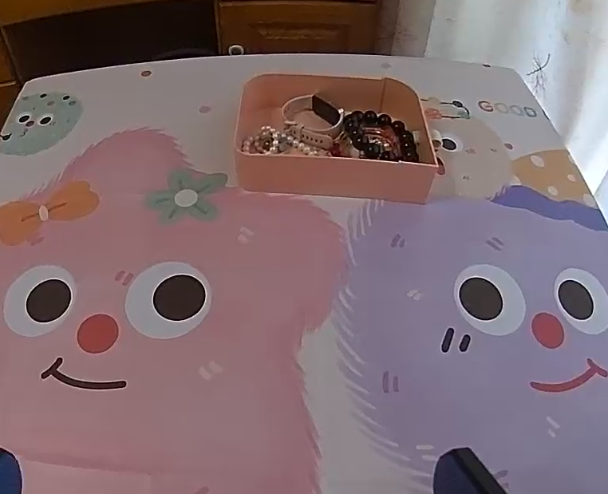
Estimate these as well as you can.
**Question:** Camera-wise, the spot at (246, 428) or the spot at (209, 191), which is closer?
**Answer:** The spot at (246, 428)

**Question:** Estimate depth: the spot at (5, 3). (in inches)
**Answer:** 33.2 in

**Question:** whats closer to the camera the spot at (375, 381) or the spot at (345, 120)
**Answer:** The spot at (375, 381)

